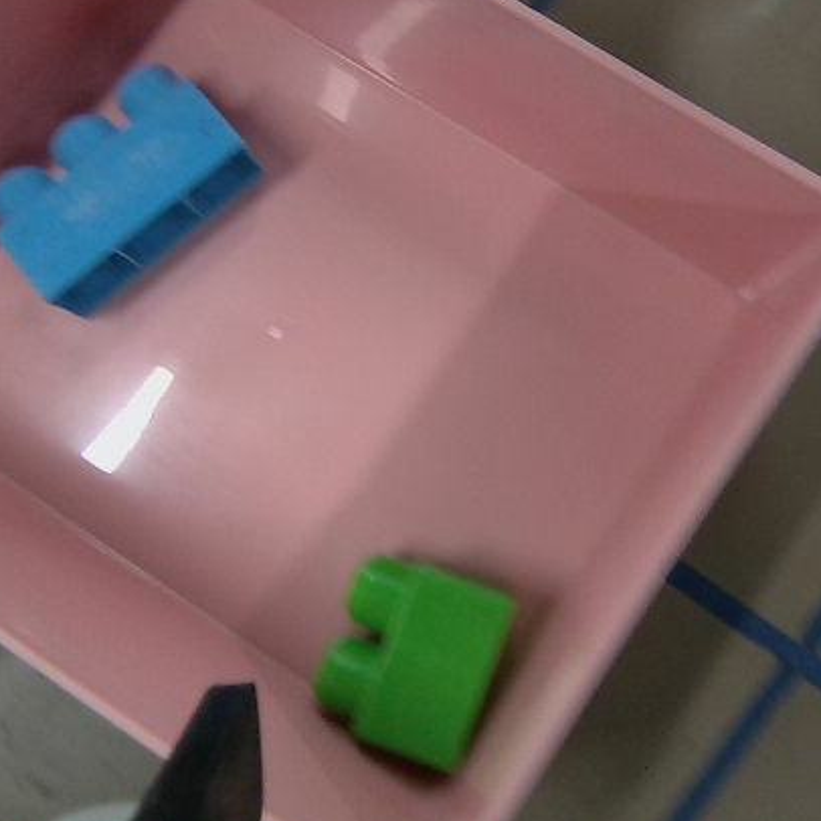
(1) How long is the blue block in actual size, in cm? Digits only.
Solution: 9.3
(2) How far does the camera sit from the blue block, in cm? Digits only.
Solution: 35.0
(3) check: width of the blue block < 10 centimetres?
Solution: yes
